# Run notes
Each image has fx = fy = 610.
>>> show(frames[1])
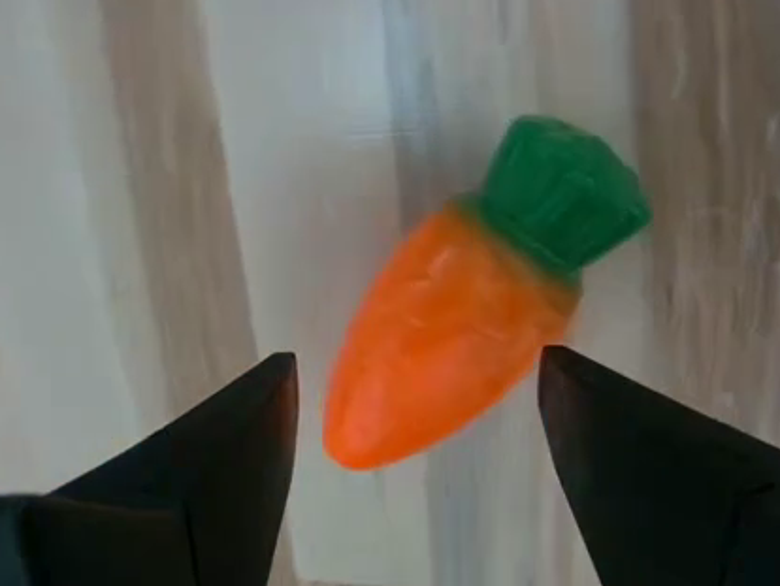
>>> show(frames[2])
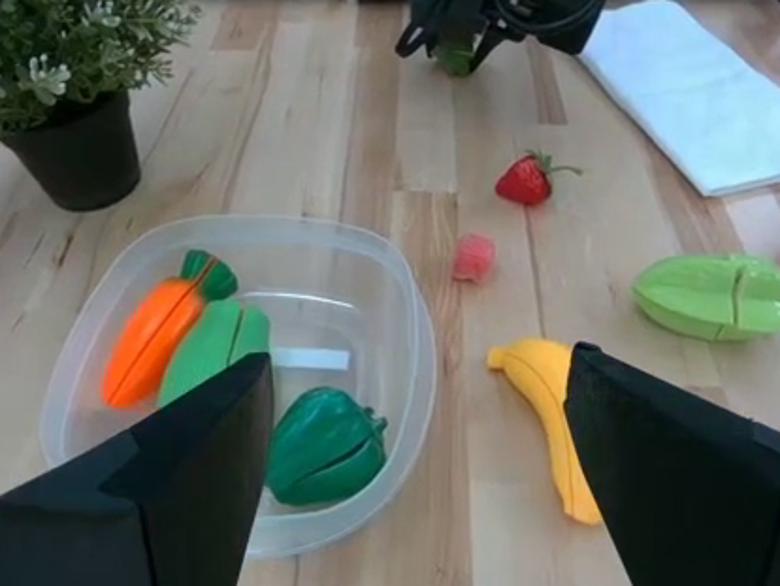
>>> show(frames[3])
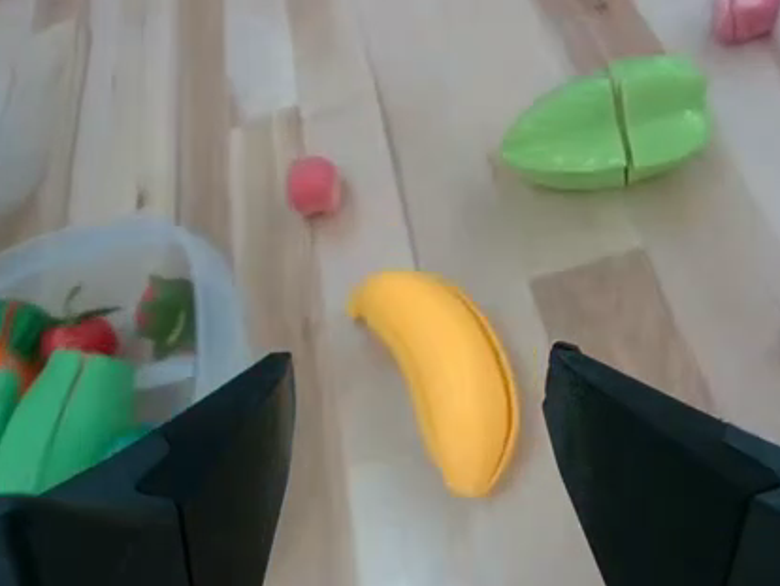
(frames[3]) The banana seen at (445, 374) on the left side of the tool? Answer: No.
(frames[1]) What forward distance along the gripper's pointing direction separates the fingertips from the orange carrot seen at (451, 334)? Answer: 1 centimetre.
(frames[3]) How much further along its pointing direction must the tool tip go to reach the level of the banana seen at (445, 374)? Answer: 9 centimetres.
